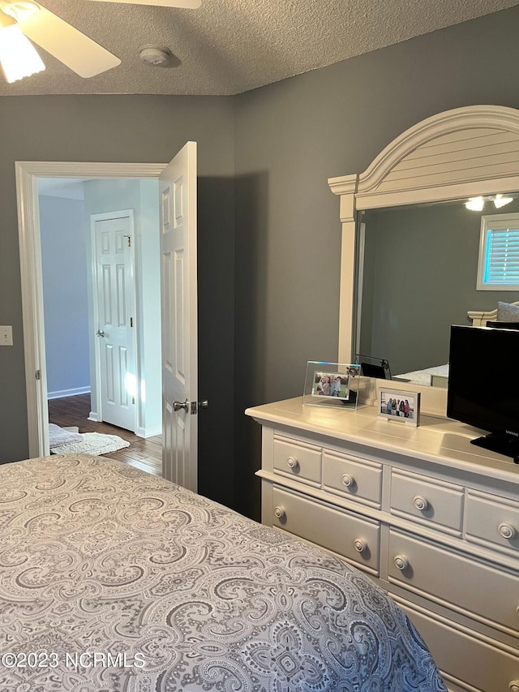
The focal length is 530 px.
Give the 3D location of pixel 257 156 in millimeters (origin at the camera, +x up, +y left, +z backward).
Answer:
(993, 11, -2762)

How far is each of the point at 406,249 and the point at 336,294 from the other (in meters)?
0.41

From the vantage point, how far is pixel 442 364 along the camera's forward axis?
203cm

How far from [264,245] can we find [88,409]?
413cm

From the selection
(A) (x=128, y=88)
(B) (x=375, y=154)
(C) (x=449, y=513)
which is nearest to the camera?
(C) (x=449, y=513)

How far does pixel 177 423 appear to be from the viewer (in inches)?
104

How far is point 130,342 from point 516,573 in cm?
413

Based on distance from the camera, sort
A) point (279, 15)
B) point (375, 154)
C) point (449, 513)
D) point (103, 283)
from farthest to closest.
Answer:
1. point (103, 283)
2. point (375, 154)
3. point (279, 15)
4. point (449, 513)

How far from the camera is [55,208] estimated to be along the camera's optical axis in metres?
6.57

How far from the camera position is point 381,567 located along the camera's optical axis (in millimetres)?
1776

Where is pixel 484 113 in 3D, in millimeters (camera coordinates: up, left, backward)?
(806, -782, -1834)

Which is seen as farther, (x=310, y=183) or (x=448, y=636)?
(x=310, y=183)

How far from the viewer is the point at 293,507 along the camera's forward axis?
80.4 inches

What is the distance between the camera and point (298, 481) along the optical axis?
2012 millimetres

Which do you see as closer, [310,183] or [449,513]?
[449,513]

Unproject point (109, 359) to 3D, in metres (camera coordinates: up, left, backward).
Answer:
(-0.14, 1.52, -5.37)

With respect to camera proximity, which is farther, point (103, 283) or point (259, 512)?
point (103, 283)

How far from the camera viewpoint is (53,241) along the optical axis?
6.56 meters

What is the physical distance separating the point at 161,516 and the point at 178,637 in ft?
1.60

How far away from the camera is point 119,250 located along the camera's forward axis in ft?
16.6

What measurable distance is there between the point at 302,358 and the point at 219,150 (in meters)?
1.23

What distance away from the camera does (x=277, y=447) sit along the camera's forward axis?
207 cm

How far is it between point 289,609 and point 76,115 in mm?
2713
